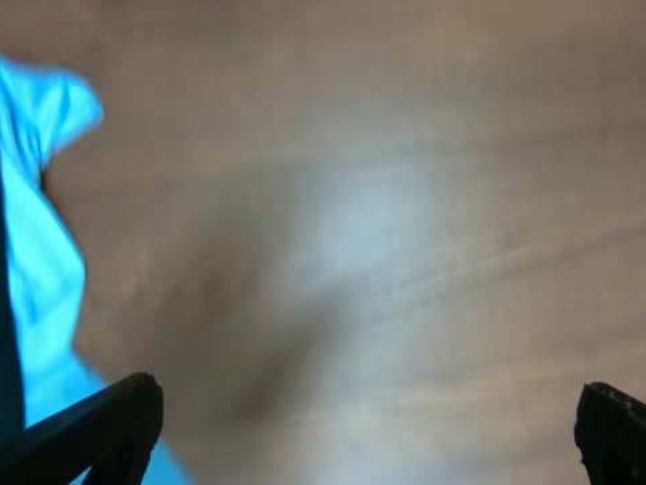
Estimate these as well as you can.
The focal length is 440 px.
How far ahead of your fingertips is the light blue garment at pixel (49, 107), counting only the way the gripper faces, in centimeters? 27.9 cm
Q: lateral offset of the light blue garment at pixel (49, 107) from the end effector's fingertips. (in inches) left by 9.9 in
